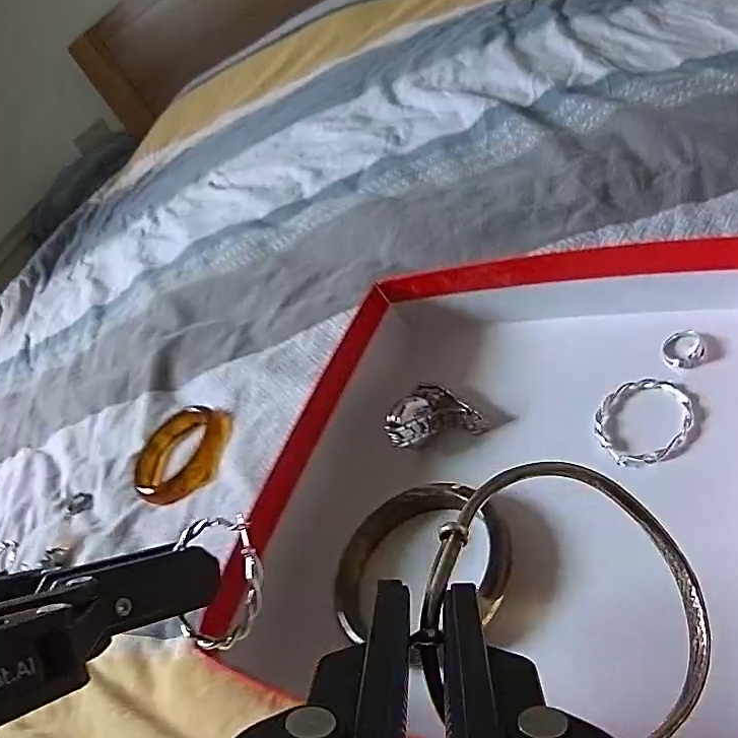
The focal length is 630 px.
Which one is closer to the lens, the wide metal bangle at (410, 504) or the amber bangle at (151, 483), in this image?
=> the wide metal bangle
